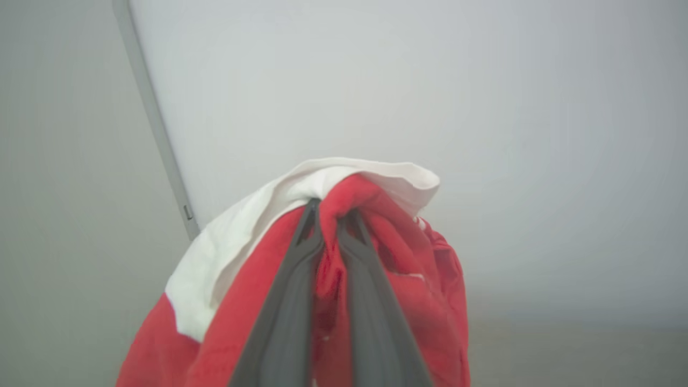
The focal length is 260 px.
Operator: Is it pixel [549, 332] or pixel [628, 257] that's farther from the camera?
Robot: Pixel [628, 257].
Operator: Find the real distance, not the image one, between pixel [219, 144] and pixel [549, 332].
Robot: 66.1 centimeters.
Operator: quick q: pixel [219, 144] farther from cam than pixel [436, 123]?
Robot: Yes.
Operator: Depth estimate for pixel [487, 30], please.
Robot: 36.7 centimeters.
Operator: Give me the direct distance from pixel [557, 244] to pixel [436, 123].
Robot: 31.5 centimeters.
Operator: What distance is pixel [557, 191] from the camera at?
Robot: 42.9 centimeters.
